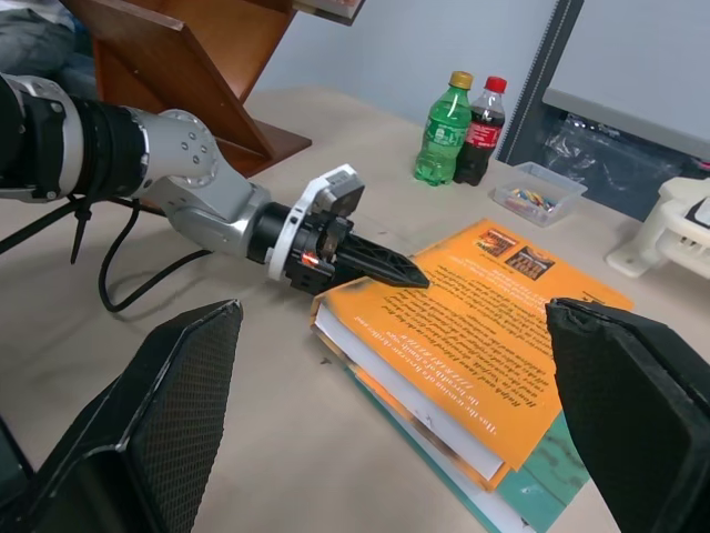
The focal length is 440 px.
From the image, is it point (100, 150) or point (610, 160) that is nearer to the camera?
point (100, 150)

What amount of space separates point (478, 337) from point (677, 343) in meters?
0.238

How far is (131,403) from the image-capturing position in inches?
2.46

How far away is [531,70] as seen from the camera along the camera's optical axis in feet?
2.771

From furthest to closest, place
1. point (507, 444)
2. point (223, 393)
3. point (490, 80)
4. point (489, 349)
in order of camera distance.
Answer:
point (490, 80) → point (489, 349) → point (507, 444) → point (223, 393)

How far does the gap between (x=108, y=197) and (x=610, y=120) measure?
89.0 centimetres

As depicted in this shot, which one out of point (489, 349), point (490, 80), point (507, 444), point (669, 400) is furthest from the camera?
point (490, 80)

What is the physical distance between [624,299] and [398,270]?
0.199 meters

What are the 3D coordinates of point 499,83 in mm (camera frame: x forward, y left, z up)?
(589, -204, 246)

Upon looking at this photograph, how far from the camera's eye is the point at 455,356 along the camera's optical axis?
0.929 ft

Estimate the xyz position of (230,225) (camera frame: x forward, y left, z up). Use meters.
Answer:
(0.319, 0.087, 0.029)

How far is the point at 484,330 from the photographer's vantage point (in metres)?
0.308

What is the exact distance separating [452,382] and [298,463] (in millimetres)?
105

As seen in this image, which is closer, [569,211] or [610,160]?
[569,211]

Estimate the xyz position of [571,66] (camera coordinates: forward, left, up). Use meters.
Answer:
(0.836, -0.430, 0.385)

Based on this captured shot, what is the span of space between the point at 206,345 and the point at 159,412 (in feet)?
0.067

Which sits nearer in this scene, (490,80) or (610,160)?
(490,80)

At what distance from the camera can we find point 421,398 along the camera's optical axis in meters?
0.258

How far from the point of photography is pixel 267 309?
1.191ft

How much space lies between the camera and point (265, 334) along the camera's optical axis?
34.1 centimetres

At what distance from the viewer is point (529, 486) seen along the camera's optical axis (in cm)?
25.2

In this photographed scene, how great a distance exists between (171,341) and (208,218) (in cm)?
25.7

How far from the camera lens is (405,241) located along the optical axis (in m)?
0.484
